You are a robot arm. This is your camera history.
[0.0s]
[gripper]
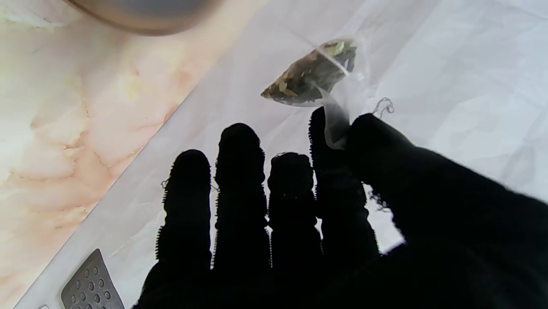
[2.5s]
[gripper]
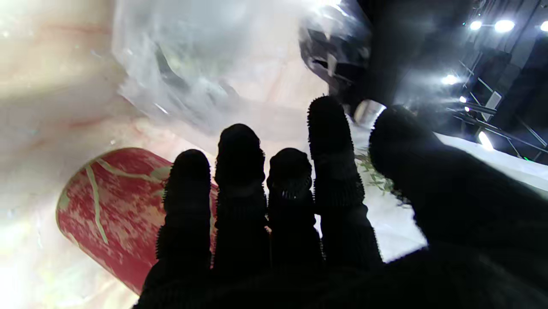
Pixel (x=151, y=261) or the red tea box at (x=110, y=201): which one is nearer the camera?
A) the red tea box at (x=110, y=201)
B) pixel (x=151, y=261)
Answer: B
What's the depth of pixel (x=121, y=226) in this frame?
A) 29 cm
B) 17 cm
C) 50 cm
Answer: B
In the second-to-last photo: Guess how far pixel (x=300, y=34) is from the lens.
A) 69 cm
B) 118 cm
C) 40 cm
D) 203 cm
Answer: C
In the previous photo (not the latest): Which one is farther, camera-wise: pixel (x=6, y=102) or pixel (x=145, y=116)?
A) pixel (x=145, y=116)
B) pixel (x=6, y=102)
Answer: A
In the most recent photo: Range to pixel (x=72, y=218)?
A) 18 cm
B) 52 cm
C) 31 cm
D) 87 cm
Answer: A
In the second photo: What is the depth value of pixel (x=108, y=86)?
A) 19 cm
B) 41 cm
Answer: A
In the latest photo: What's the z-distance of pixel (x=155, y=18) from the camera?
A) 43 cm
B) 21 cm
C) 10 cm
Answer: B
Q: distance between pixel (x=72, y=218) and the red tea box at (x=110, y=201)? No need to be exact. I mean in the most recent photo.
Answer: 4 cm
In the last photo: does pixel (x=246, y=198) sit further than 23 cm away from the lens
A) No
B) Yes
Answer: A
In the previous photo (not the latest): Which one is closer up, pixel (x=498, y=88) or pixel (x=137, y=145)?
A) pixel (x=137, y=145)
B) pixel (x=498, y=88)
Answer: B
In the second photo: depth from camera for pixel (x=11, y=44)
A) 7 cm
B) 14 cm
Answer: B
